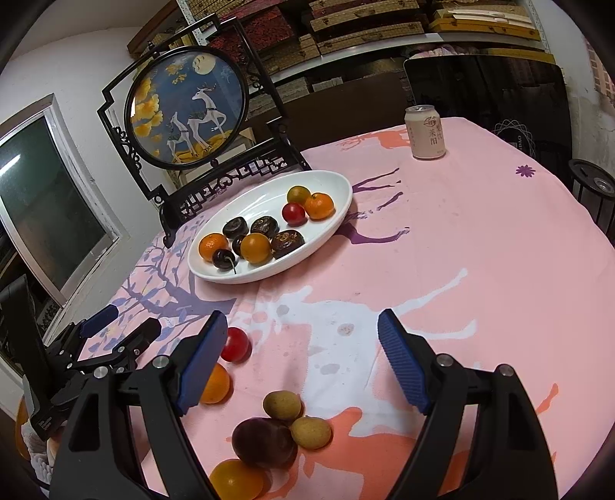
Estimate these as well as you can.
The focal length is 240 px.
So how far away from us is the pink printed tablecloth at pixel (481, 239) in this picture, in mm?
Approximately 185 millimetres

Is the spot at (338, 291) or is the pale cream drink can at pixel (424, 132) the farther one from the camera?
The pale cream drink can at pixel (424, 132)

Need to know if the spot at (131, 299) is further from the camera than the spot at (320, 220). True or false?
True

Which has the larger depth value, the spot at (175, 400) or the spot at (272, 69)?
The spot at (272, 69)

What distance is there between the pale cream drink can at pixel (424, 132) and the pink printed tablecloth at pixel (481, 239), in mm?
Approximately 224 millimetres

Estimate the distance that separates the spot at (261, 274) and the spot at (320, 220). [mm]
Approximately 118 millimetres

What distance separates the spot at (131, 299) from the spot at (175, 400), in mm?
Approximately 462 millimetres

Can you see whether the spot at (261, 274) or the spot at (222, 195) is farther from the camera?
The spot at (222, 195)

